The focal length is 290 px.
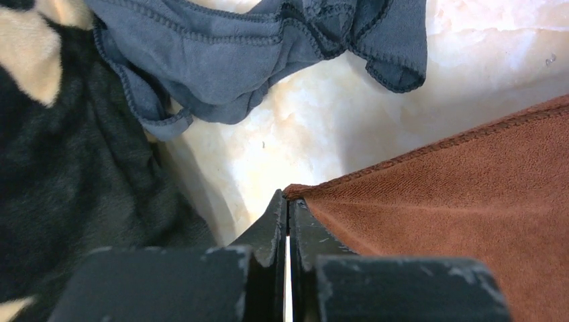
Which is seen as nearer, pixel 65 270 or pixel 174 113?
pixel 65 270

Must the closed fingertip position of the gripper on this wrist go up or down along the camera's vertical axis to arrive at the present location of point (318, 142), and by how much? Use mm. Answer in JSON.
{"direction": "up", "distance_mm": 35}

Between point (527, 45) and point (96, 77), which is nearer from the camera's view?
point (527, 45)

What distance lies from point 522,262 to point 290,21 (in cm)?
23.7

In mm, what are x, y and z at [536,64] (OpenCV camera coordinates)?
(159, -62, 185)

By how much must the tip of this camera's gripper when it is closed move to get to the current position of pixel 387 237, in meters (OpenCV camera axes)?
(0.071, 0.036, 0.060)

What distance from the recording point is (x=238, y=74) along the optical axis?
7.92 inches

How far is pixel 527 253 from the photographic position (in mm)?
204

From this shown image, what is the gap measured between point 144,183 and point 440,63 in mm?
233

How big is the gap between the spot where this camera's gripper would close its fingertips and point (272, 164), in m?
0.110

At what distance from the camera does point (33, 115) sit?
0.175 meters

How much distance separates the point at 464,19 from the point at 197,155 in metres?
0.241

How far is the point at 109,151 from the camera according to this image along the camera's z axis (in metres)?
0.201

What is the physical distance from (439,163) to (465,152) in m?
0.017

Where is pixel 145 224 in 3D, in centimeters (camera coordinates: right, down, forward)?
(-10.7, 4.7, 21.4)

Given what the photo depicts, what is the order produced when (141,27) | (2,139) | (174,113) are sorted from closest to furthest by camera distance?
(2,139) < (141,27) < (174,113)

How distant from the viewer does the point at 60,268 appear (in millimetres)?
170

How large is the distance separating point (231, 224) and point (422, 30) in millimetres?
225

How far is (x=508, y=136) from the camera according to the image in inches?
7.19

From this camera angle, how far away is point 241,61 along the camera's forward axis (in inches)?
7.78

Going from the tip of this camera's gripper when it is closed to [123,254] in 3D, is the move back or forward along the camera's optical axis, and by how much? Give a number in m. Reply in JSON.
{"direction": "back", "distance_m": 0.115}

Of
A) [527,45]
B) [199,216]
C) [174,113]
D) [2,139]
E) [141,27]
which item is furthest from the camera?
[174,113]

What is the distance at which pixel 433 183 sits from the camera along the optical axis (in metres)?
0.194

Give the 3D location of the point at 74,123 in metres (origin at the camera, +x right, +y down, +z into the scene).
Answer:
(-0.141, -0.024, 0.188)

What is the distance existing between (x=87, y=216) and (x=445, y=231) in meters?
0.242

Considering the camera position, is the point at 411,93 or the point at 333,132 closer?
the point at 411,93

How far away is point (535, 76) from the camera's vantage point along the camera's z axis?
0.611ft
